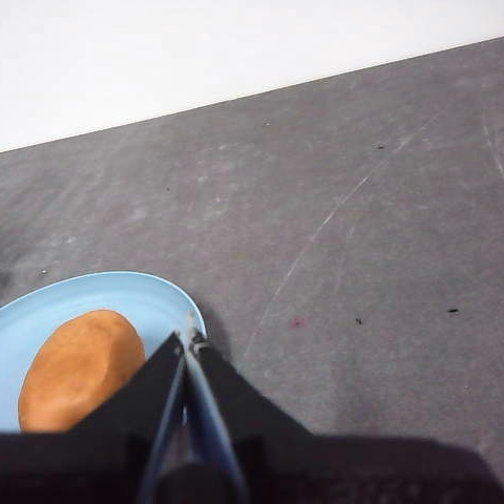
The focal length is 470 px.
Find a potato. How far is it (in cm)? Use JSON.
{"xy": [86, 361], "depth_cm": 24.1}
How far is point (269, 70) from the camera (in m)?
0.720
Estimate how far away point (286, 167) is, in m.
0.491
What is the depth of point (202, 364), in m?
0.106
